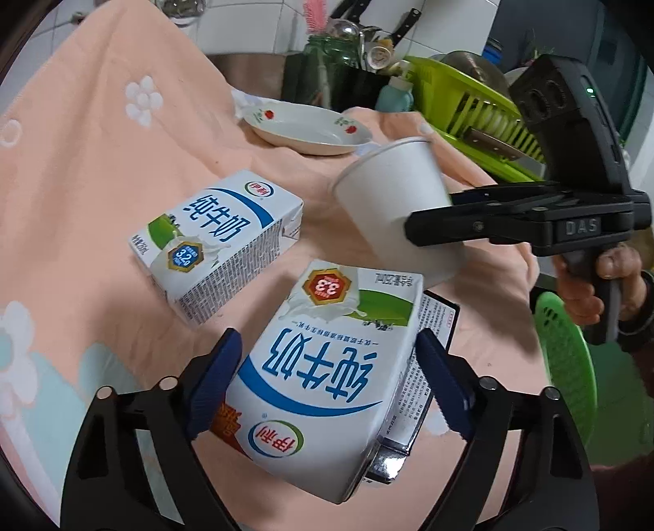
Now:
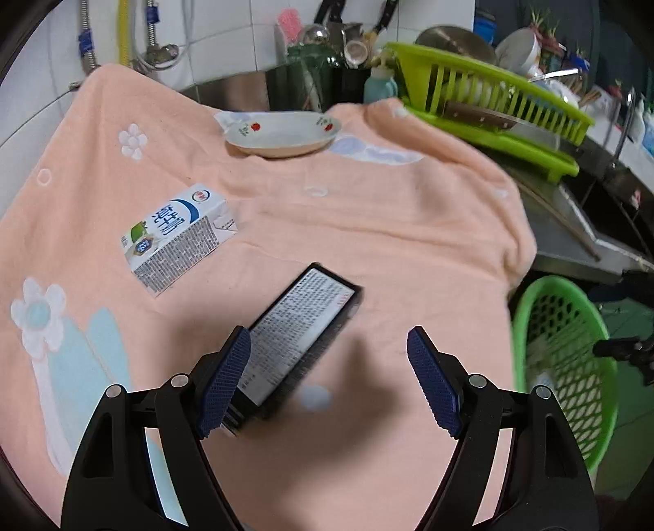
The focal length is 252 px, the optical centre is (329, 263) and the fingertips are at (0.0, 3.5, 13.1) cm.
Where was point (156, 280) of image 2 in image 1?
[204, 309]
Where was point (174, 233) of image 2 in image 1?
[239, 240]
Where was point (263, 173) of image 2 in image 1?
[307, 171]
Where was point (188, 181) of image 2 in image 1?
[214, 165]
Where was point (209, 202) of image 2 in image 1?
[278, 200]
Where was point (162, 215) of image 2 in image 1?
[202, 209]
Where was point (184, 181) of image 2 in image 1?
[207, 166]
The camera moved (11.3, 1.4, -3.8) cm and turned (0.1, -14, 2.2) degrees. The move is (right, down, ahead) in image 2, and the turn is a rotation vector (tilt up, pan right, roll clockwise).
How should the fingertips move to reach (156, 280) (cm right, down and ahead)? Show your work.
Match in image 1: (204, 309)
Lens distortion: too large to triangulate
Depth ≈ 18.2 cm
Right of the camera ≈ -15.0 cm
Down from the camera ≈ 1.5 cm
From the fingertips = (right, down, depth) - fingertips = (-15.0, 1.5, 18.2) - (0.0, 3.5, 13.1) = (-15.0, -2.0, 5.1) cm
Between the fingers? no
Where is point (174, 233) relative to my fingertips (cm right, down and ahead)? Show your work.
Match in image 1: (239, 240)
Lens distortion: too large to triangulate
Depth ≈ 18.1 cm
Right of the camera ≈ -12.9 cm
Down from the camera ≈ -2.5 cm
From the fingertips = (right, down, depth) - fingertips = (-12.9, -2.5, 18.1) - (0.0, 3.5, 13.1) = (-12.9, -6.0, 5.0) cm
Between the fingers? no
